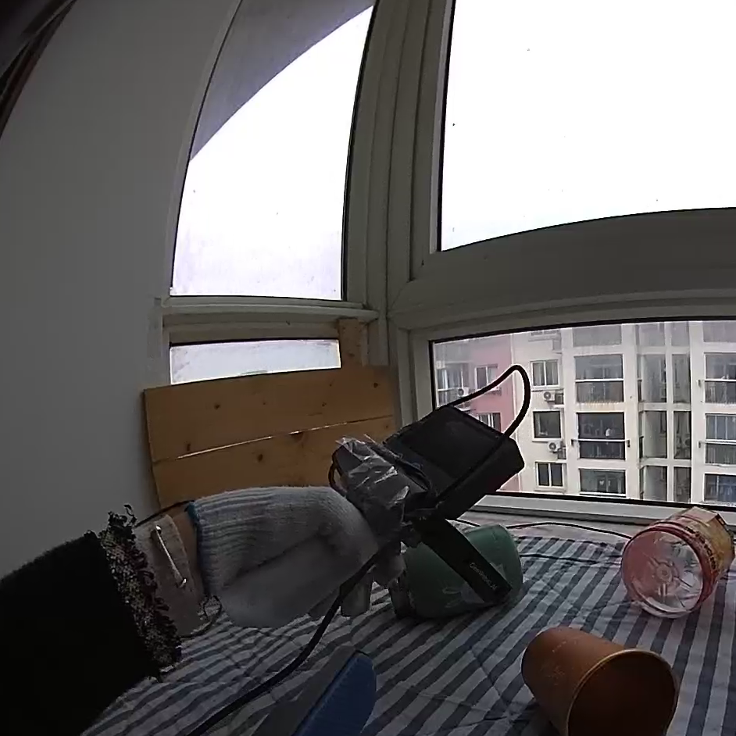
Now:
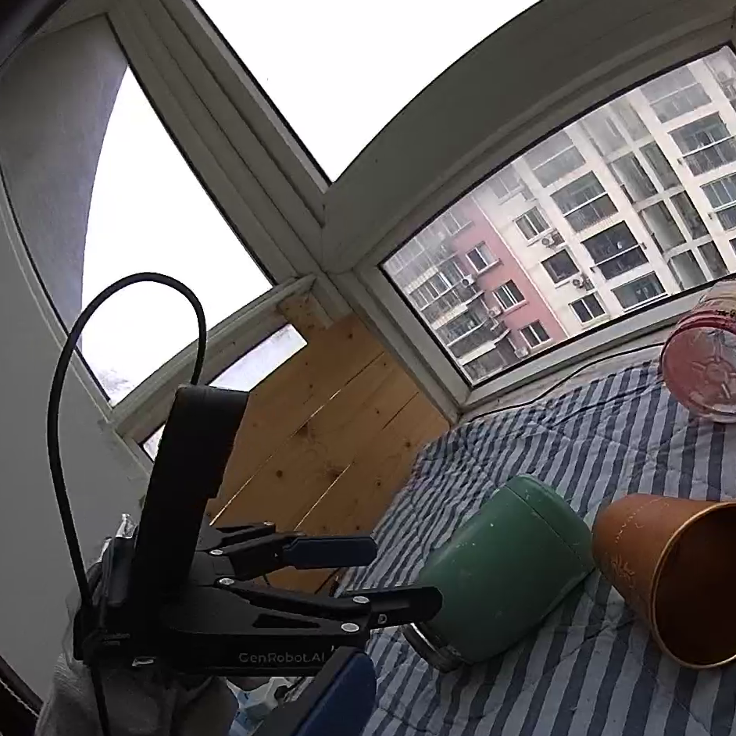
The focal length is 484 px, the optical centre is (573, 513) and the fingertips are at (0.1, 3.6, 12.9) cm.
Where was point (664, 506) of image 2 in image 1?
[597, 641]
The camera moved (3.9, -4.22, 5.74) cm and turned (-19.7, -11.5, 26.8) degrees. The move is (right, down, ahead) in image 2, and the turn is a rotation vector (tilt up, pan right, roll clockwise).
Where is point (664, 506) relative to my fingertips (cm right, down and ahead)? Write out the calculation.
Match in image 1: (597, 641)
Lens distortion: small
Corrected for the turn = (597, 641) rotated by (19.7, 11.5, -26.8) degrees = (710, 431)
Parallax in y = 431 - 506 = -75 px
Pixels from centre = 431 - 513 = -82 px
Depth = (focal length · move down - pixels from centre · move ahead) / parallax = (484 · (-4.22) - (-82) · 5.74) / (-75) = (-2042.48 - (-470.68)) / (-75) = -1571.8 / (-75) = 21.0 cm
Right of the camera = (x - centre x) · depth / focal length = (664 - 573) · 21.0 / 484 = 3.9 cm
Down from the camera = (y - centre y) · depth / focal length = (506 - 513) · 21.0 / 484 = -0.3 cm
From the fingertips = (right, down, depth) - fingertips = (3.9, -0.3, 21.0) - (0.1, 3.6, 12.9) = (3.8, -3.9, 8.1) cm
Is that point where the fingertips would close? no
